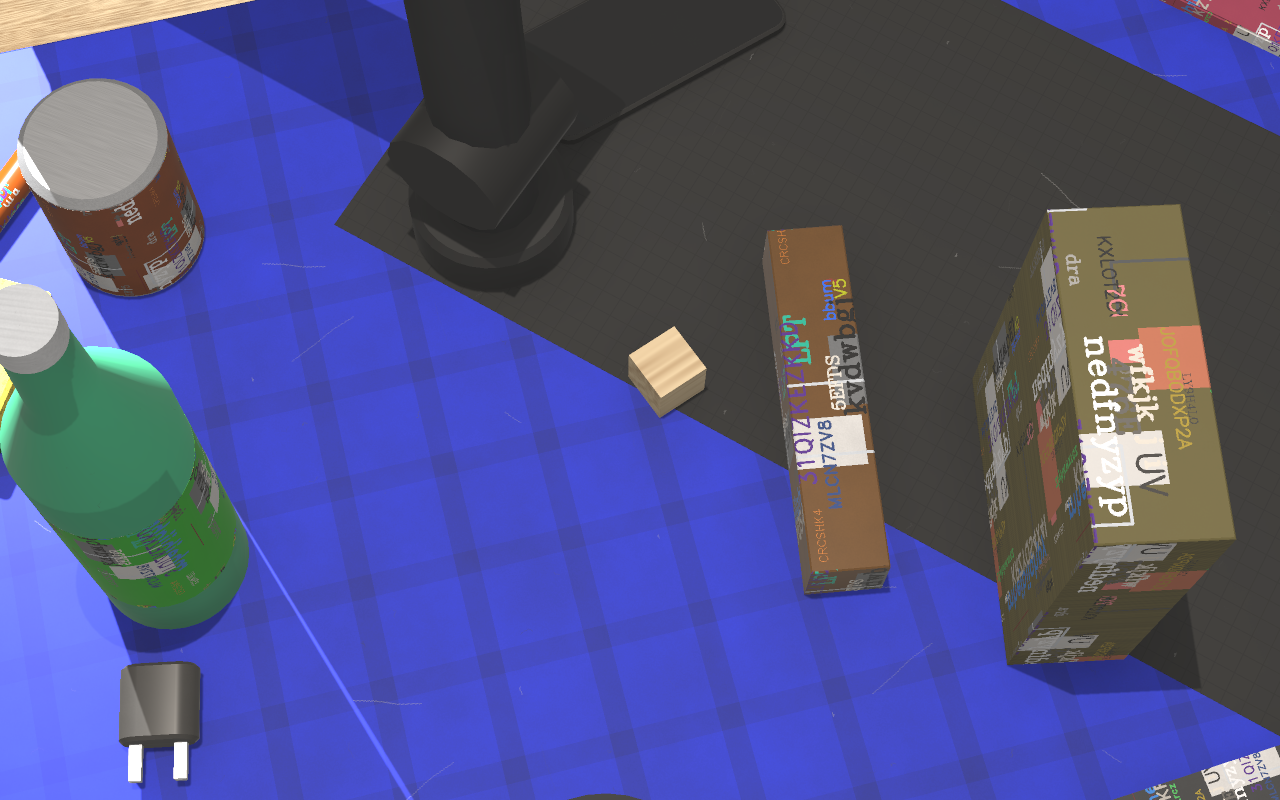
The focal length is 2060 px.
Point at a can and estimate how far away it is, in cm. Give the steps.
Location: (112, 186)
Edge pixels: (48, 219), (178, 155)
Apparent size = sqrt((178 - 48)^2 + (219 - 155)^2) = 145 px
Physical size: about 7.1 cm
Depth = focal length * physical size / apparent size = 2060 * 7.1 / 145 = 100.9 cm
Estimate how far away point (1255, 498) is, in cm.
107.4
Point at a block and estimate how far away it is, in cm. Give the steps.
Location: (666, 372)
Edge pixels: (646, 344), (687, 399)
Apparent size = sqrt((687 - 646)^2 + (399 - 344)^2) = 69 px
Physical size: about 3.6 cm
Depth = focal length * physical size / apparent size = 2060 * 3.6 / 69 = 107.5 cm
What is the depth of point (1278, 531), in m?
1.07
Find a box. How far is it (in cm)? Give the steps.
Location: (824, 411)
Edge pixels: (802, 228), (848, 590)
Apparent size = sqrt((848 - 802)^2 + (590 - 228)^2) = 365 px
Physical size: about 19.3 cm
Depth = focal length * physical size / apparent size = 2060 * 19.3 / 365 = 108.9 cm
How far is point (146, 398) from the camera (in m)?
0.86
